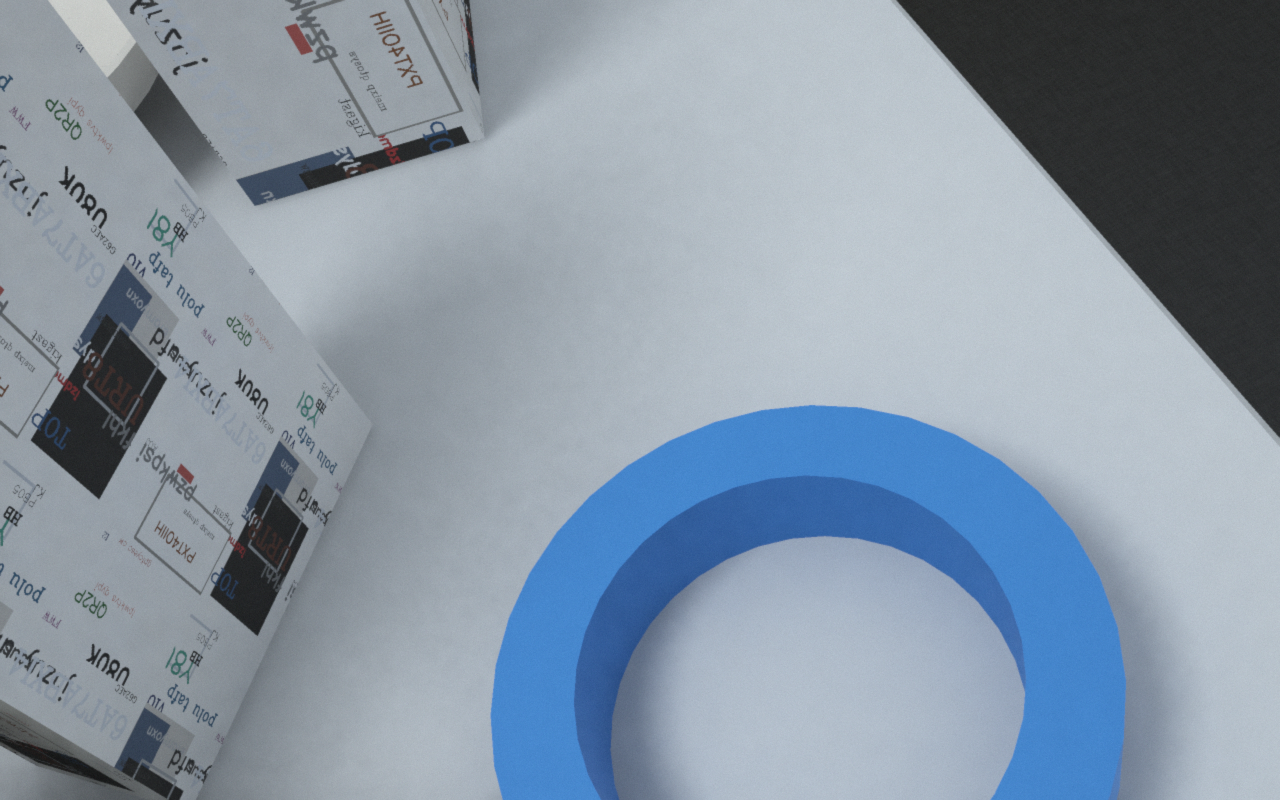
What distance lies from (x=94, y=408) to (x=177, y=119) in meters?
0.182

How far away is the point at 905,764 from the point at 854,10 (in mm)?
193

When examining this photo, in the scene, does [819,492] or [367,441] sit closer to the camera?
[819,492]

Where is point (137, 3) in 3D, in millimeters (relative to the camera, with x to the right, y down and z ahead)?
(-112, -88, 313)

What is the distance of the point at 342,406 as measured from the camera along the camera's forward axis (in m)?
0.306

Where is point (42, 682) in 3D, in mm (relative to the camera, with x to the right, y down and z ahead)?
(-100, 47, 236)

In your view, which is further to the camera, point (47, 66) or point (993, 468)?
point (993, 468)

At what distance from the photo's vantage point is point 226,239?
0.264 meters

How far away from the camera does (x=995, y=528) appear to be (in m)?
0.241

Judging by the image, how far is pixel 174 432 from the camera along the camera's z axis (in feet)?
0.845

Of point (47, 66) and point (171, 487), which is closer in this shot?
point (47, 66)

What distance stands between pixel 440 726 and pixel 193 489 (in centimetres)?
6.6

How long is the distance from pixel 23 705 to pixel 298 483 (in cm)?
7.7

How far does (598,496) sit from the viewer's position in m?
0.265

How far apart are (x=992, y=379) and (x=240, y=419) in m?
0.150

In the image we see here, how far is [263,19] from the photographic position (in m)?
0.322

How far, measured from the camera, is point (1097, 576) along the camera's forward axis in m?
0.232

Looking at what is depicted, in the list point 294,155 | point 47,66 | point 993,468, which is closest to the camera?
point 47,66

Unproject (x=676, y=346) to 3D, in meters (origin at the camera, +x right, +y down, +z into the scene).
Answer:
(0.008, -0.012, 0.310)

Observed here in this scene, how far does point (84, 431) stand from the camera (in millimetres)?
237

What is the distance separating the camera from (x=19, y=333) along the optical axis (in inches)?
8.71

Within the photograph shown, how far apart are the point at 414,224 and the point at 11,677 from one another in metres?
0.157

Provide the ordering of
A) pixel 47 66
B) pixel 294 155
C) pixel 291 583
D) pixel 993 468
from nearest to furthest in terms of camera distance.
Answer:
pixel 47 66
pixel 993 468
pixel 291 583
pixel 294 155
